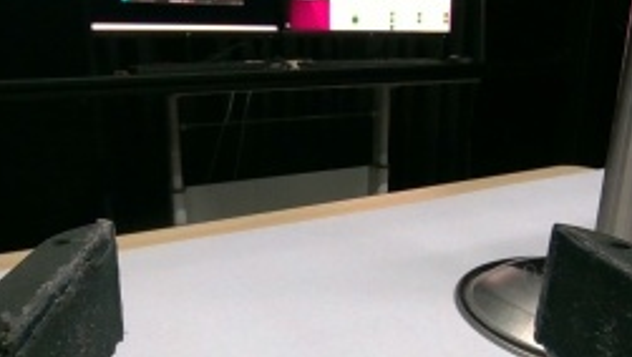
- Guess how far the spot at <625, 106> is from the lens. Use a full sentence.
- From where the picture was taken, the spot at <625, 106> is about 274 millimeters away.
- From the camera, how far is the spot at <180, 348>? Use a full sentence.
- The depth at the spot at <180, 348> is 259 millimeters.
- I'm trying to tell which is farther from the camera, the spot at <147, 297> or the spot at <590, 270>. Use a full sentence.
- Given the spot at <147, 297> and the spot at <590, 270>, the farther one from the lens is the spot at <147, 297>.
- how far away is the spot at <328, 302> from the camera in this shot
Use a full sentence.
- The depth of the spot at <328, 302> is 309 millimeters.
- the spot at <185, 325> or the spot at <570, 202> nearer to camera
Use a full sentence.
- Comparing the spot at <185, 325> with the spot at <570, 202>, the nearer to the camera is the spot at <185, 325>.
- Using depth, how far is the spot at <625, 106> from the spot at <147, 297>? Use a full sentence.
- The Euclidean distance from the spot at <625, 106> to the spot at <147, 297> measures 272 millimeters.
